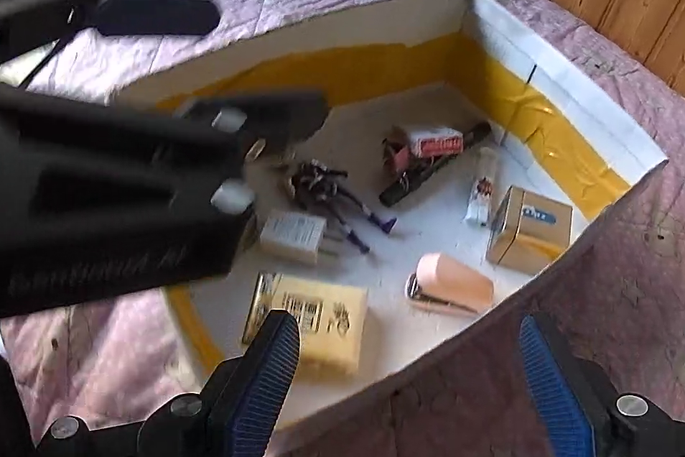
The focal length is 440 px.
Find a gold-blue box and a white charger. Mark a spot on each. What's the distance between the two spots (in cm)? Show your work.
Gold-blue box: at (528, 228), depth ~ 30.4 cm
White charger: at (294, 234), depth ~ 30.0 cm
Gap in the image plane ~ 16.5 cm
Depth gap = 30.4 - 30.0 = 0.4 cm
Total distance = sqrt(gap in the image plane**2 + depth gap**2) = sqrt(16.5**2 + 0.4**2) = 16.5 cm
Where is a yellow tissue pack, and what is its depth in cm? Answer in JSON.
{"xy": [311, 318], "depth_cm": 26.4}
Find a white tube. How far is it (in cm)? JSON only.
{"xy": [482, 187], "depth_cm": 36.6}
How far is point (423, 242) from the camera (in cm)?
33.9
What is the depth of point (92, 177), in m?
0.062
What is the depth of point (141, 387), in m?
0.237
